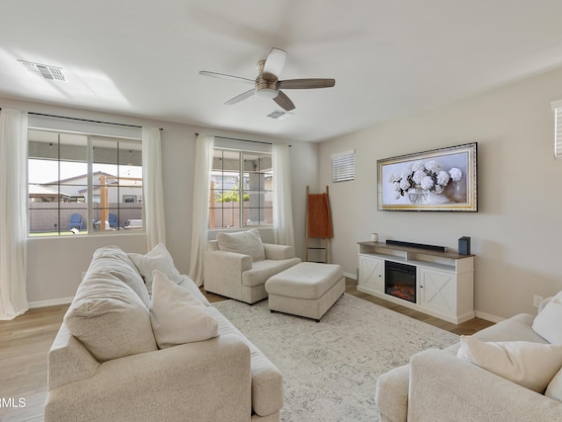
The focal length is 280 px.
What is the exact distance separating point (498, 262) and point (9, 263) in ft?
18.4

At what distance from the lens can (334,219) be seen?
539cm

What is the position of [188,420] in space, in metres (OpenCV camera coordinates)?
(-0.39, 0.87, 1.14)

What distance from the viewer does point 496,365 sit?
1.09 m

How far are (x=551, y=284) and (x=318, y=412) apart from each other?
2.67 m

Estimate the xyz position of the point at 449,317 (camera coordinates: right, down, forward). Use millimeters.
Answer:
(1865, 1182, 3168)

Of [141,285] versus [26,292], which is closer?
[141,285]

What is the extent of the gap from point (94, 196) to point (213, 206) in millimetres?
1753

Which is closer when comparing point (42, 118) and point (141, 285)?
point (141, 285)

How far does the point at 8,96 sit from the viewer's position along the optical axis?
3178 mm

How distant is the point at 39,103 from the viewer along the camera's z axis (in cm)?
339

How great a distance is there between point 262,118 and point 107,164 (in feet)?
7.71

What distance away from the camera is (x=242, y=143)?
16.1ft

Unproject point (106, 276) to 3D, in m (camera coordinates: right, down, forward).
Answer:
(-0.99, 0.37, 1.54)

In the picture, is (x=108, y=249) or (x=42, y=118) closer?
(x=108, y=249)

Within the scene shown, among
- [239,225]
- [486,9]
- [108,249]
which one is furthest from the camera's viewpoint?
[239,225]

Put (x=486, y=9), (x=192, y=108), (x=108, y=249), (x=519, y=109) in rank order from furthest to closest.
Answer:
(x=192, y=108)
(x=519, y=109)
(x=108, y=249)
(x=486, y=9)

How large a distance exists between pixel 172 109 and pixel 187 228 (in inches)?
70.3

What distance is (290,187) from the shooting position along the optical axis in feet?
17.4

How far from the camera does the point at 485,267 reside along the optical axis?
326cm

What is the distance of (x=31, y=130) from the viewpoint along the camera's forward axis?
346cm

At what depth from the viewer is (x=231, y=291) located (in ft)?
12.1

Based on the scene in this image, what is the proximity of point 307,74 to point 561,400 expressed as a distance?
9.01 feet
